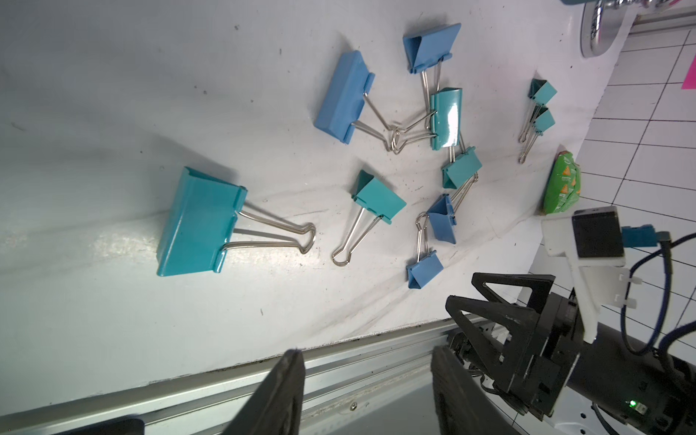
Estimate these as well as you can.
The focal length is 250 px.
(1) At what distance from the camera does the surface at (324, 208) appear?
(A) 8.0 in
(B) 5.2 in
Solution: (A)
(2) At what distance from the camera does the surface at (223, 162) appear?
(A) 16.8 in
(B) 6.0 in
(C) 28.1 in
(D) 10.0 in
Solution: (B)
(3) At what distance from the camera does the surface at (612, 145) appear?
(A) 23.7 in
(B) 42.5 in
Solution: (A)
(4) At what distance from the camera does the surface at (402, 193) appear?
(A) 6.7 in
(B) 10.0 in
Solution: (B)
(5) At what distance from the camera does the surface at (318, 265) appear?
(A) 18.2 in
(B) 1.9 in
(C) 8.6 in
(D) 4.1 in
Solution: (C)
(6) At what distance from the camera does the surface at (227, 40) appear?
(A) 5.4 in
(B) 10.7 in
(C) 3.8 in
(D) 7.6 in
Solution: (A)
